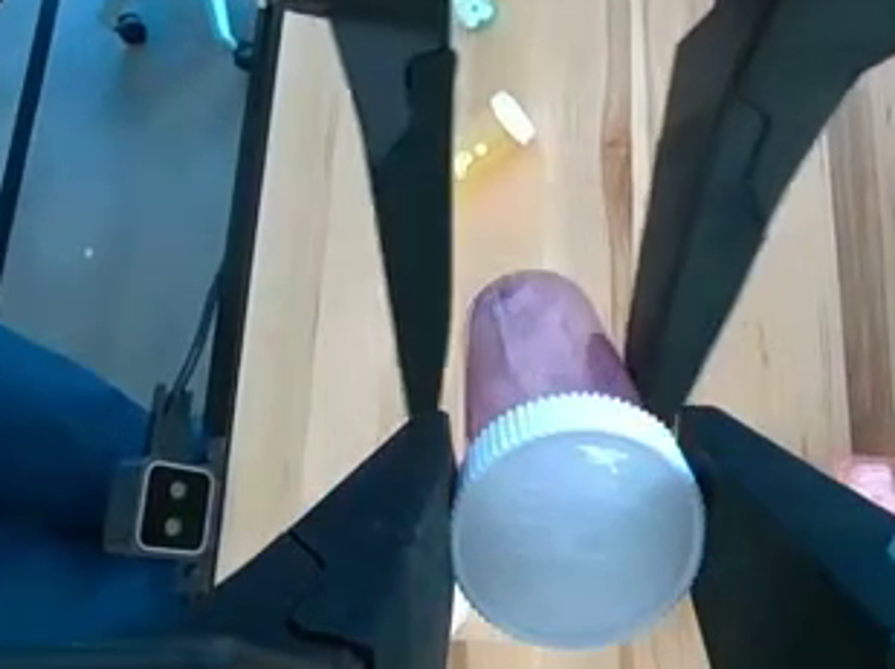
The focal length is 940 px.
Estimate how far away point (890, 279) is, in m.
0.368
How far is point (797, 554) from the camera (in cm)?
7.1
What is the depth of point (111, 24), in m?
2.011
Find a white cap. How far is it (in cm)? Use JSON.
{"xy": [577, 505], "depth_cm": 9.3}
